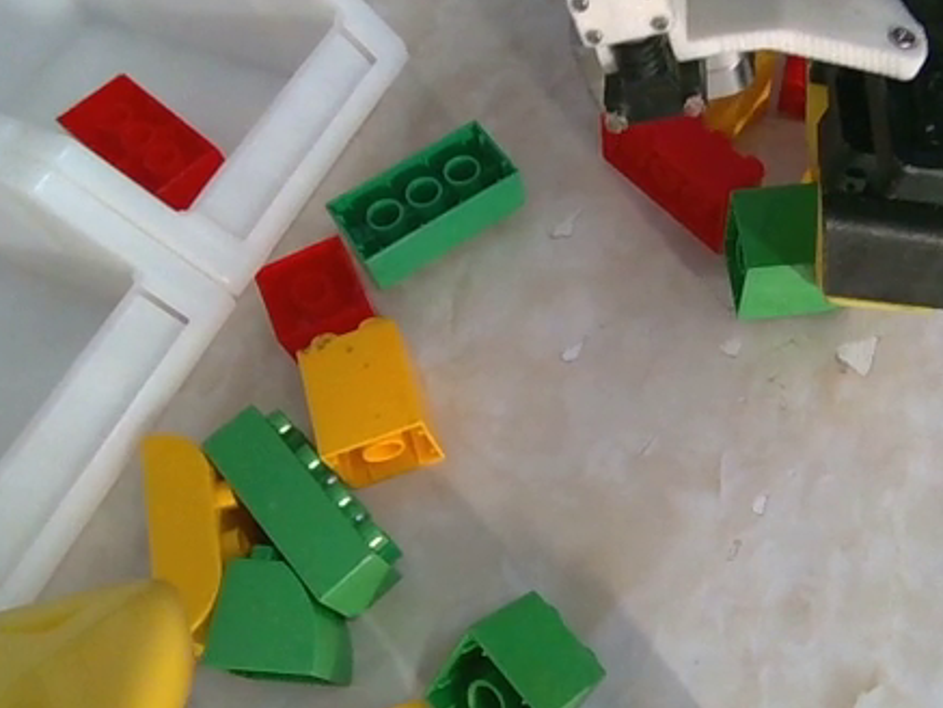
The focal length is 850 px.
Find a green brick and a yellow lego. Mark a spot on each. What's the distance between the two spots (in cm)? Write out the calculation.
Green brick: pixel (305, 510), depth ≈ 24.1 cm
Yellow lego: pixel (363, 389), depth ≈ 25.8 cm
Offset in the image plane ≈ 3.5 cm
Depth offset = 25.8 - 24.1 = 1.7 cm
Total distance = sqrt(offset in the image plane^2 + depth offset^2) = sqrt(3.5^2 + 1.7^2) = 3.9 cm
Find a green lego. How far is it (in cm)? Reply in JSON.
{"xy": [516, 672], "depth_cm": 21.8}
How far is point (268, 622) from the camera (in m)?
0.227
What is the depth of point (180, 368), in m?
0.267
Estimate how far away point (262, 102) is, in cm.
35.5
